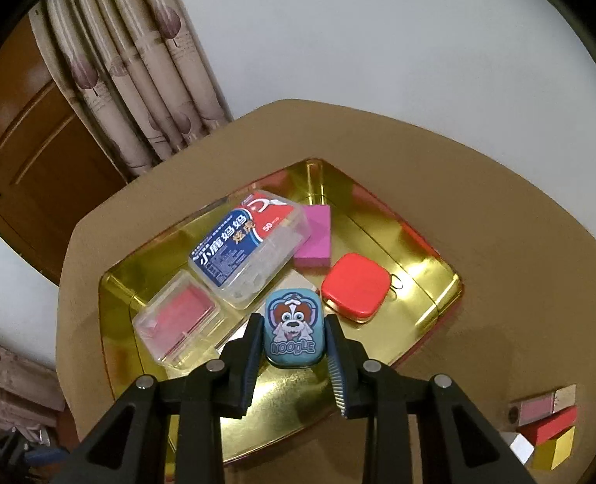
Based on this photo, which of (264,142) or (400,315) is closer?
(400,315)

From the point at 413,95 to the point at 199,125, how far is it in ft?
2.14

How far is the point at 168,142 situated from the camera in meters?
0.65

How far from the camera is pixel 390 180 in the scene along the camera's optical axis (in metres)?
0.22

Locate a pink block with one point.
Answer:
(314, 236)

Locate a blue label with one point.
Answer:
[250,248]

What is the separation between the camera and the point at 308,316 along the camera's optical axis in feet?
0.36

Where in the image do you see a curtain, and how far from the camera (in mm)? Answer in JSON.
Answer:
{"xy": [141, 85], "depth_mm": 482}

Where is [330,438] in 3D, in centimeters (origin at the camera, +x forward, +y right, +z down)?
(11.2, 2.1, 12.4)

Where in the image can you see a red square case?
[353, 285]

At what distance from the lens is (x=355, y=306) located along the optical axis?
0.487 ft

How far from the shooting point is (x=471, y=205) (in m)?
0.18

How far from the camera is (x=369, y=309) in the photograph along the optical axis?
0.15 metres

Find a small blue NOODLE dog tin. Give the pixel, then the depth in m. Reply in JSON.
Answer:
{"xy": [293, 328], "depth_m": 0.107}

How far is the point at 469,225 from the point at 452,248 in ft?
0.11

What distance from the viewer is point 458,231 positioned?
0.17 metres

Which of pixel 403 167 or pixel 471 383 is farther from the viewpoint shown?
pixel 403 167

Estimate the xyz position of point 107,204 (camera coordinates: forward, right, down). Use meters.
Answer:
(0.348, -0.365, -0.076)

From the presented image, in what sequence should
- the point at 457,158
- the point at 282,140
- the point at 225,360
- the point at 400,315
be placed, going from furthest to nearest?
the point at 282,140 > the point at 457,158 > the point at 400,315 > the point at 225,360

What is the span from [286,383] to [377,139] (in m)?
0.27

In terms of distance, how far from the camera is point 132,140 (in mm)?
551

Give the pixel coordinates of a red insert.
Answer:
(180,322)

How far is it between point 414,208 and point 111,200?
489 mm
